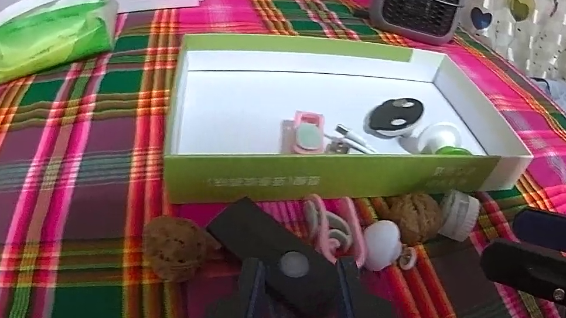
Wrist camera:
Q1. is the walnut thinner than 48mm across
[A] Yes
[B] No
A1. A

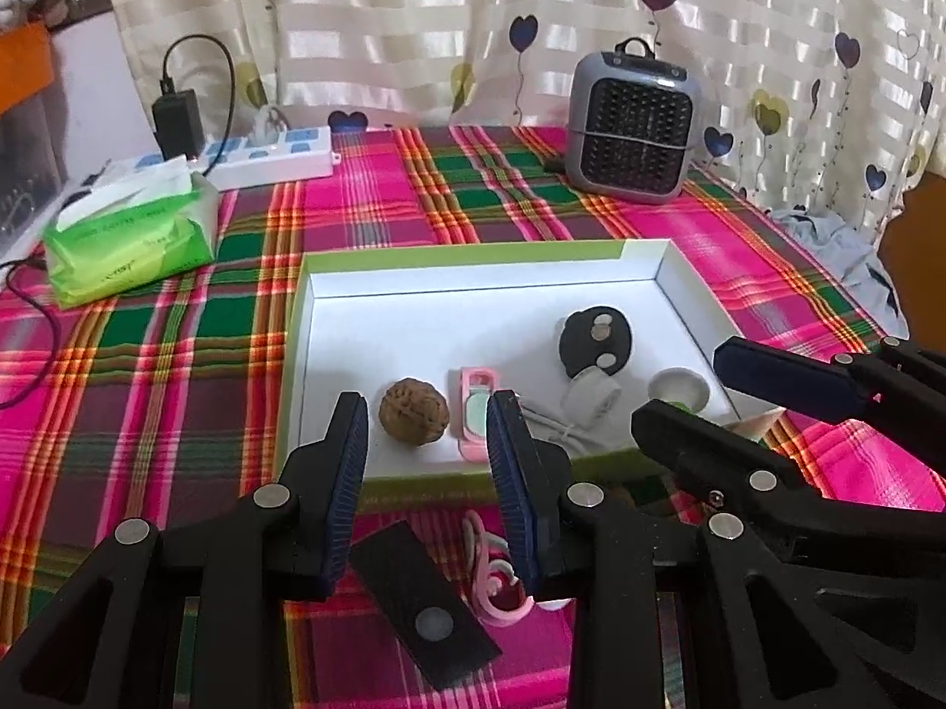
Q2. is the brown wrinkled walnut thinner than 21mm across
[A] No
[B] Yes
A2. A

